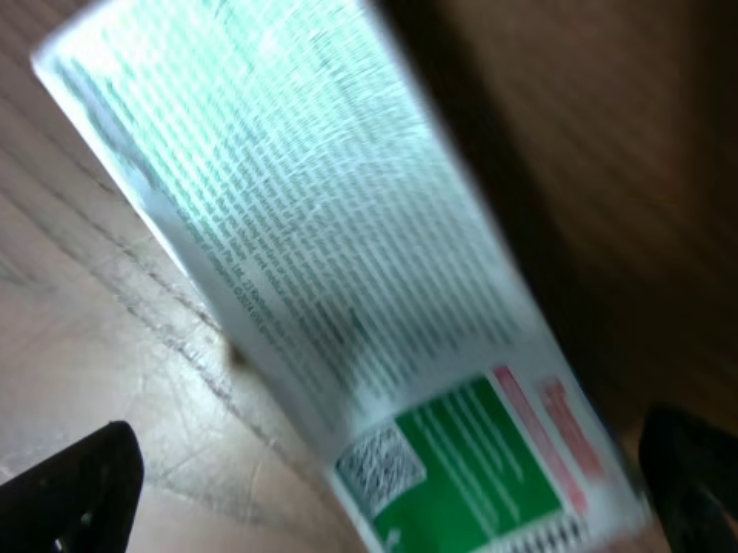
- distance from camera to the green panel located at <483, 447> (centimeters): 9.0
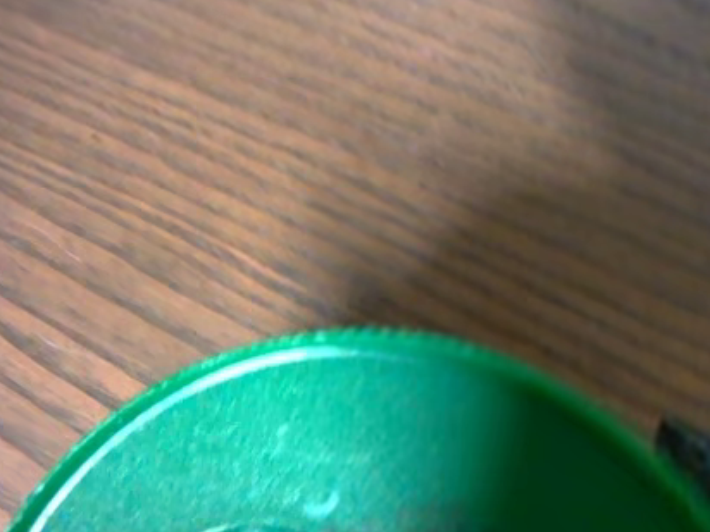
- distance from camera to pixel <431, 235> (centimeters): 13.0
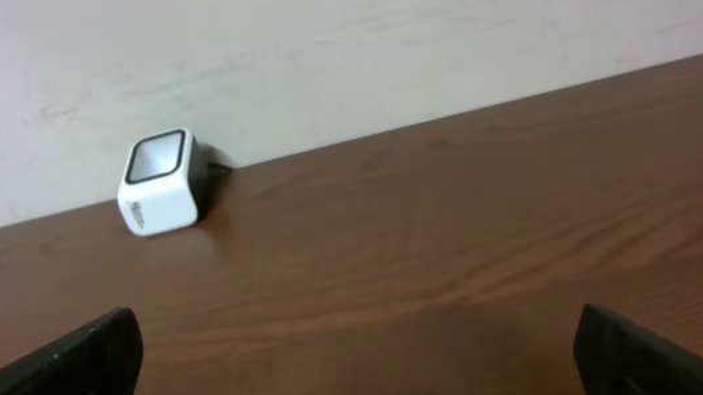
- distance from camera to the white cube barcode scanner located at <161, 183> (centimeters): 48.3
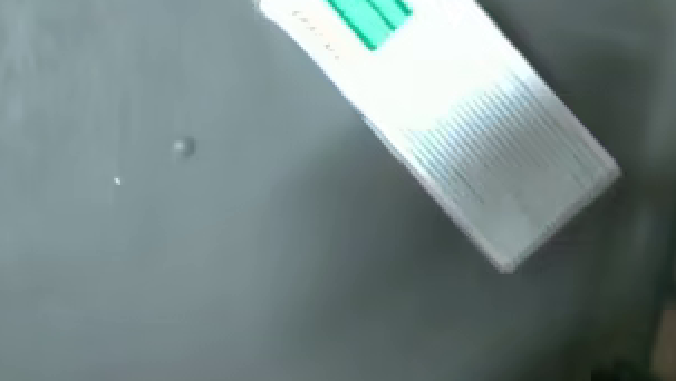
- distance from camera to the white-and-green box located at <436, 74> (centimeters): 22.7
